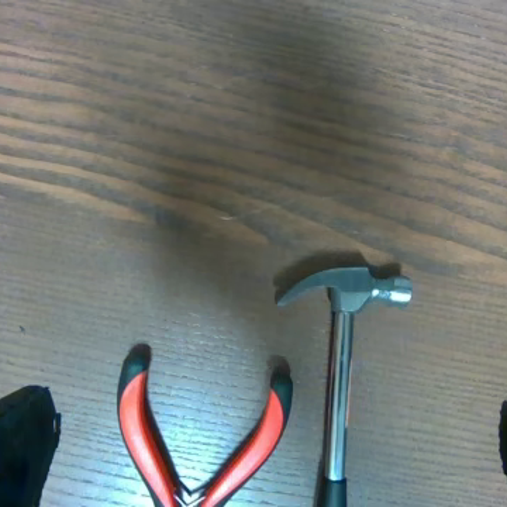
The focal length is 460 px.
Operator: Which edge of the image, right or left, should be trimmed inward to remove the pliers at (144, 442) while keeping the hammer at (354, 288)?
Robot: left
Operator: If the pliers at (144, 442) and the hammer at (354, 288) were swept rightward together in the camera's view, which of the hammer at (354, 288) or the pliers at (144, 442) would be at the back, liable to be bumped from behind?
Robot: the pliers
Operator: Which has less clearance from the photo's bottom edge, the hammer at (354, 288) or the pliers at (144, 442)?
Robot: the pliers
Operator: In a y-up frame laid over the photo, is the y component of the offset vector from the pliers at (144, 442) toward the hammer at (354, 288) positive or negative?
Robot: positive
